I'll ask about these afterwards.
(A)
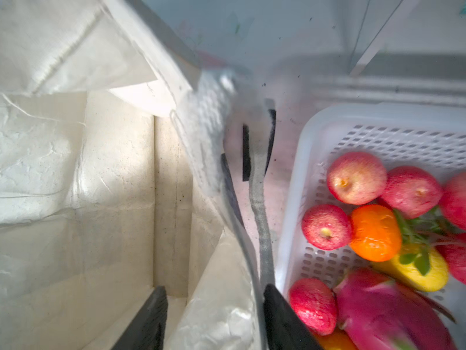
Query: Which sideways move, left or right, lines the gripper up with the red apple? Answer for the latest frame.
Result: Right.
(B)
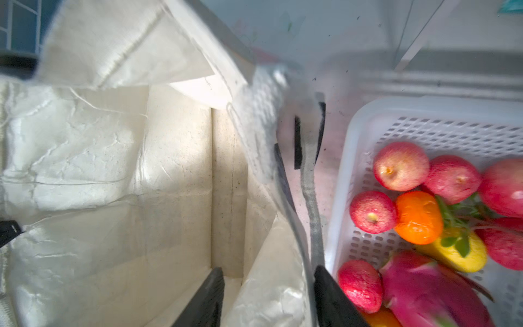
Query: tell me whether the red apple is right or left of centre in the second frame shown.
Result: Right.
